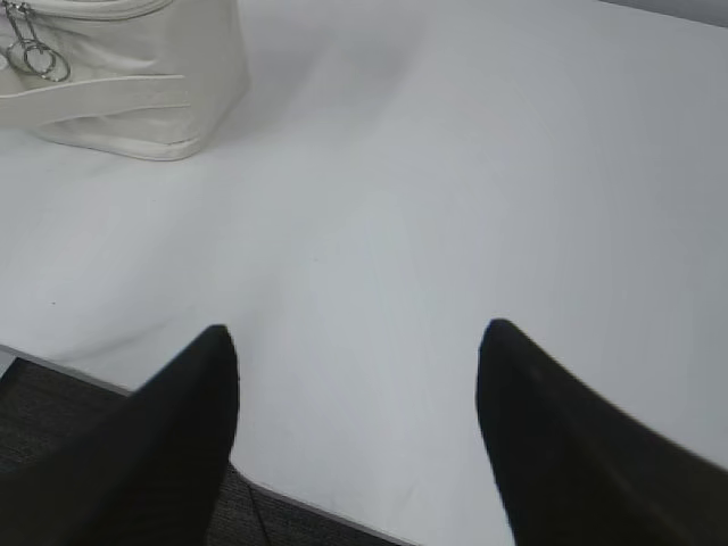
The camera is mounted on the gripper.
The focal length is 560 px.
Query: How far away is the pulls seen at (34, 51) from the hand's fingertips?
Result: 38.6 centimeters
